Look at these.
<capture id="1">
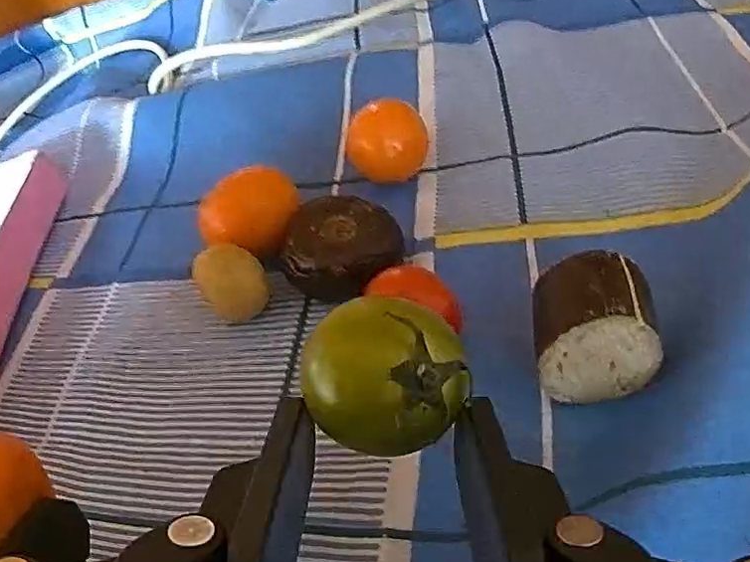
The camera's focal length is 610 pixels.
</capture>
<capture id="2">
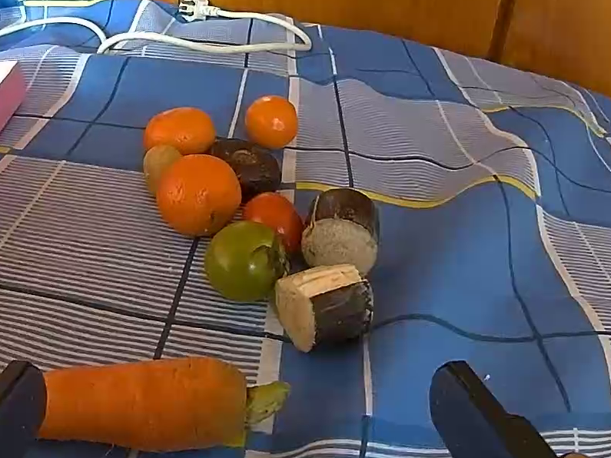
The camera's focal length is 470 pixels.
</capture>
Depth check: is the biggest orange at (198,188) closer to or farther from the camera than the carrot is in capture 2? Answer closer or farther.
Farther.
